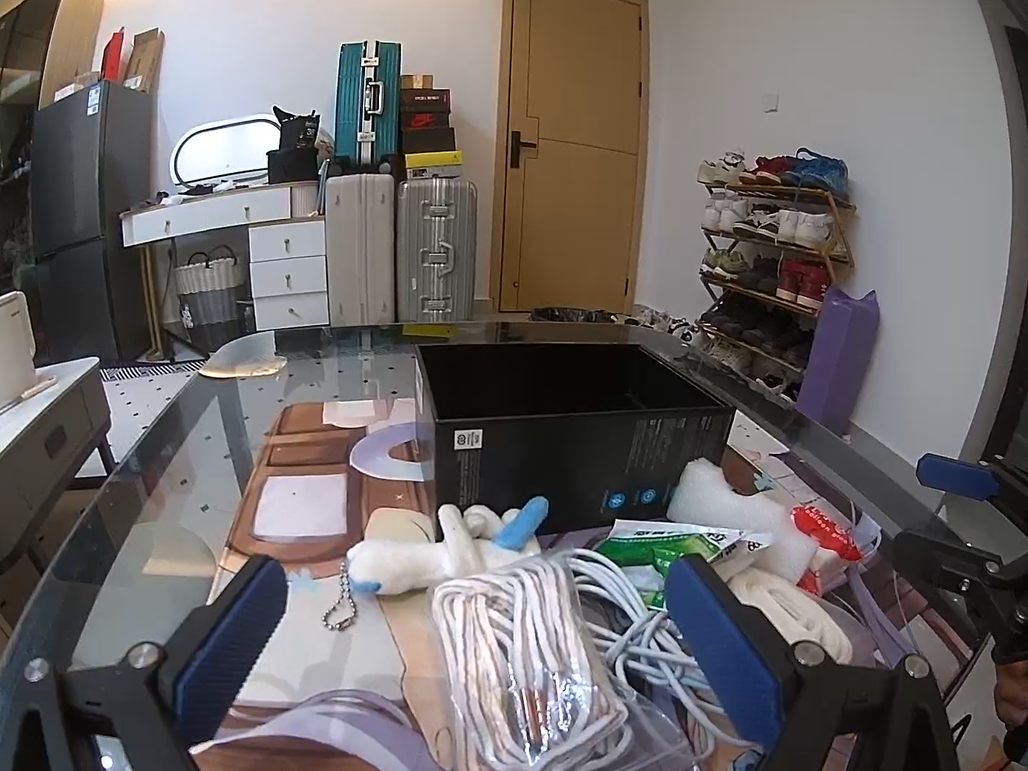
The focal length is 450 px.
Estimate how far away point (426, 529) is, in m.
0.25
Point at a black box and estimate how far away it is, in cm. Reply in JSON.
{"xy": [597, 430], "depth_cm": 22.4}
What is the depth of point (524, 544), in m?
0.21
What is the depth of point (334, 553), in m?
0.23
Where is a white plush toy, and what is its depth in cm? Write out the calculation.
Location: (478, 542)
Opposite edges: (347, 571), (545, 516)
Apparent size = sqrt((545 - 347)^2 + (571 - 516)^2) = 205 px
Real size: about 9.5 cm
Distance from the camera = focal length * real size / apparent size = 450 * 9.5 / 205 = 20.9 cm
